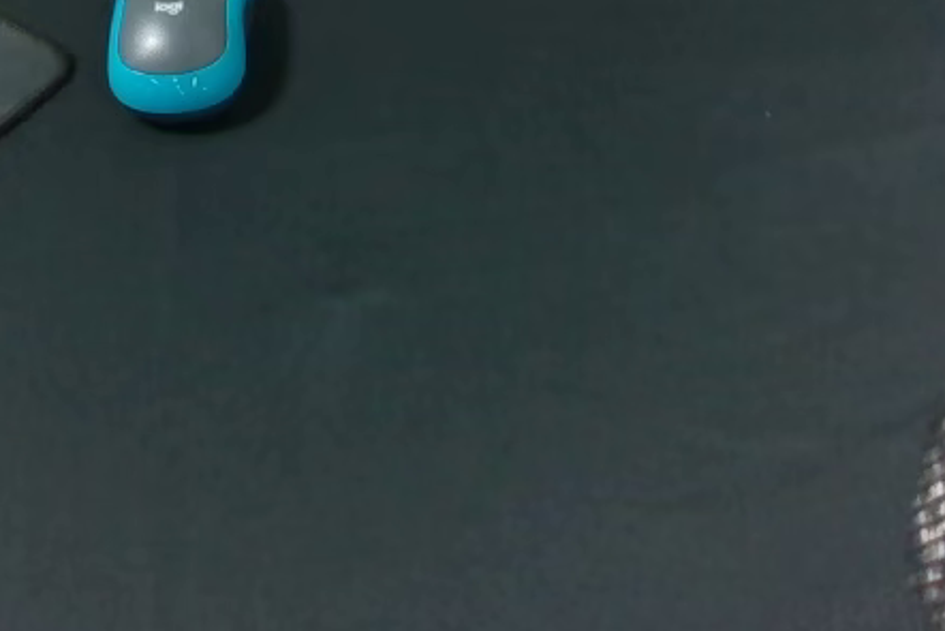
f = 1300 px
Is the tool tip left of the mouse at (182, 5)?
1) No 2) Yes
1
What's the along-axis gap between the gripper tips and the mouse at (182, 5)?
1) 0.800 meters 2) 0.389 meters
2
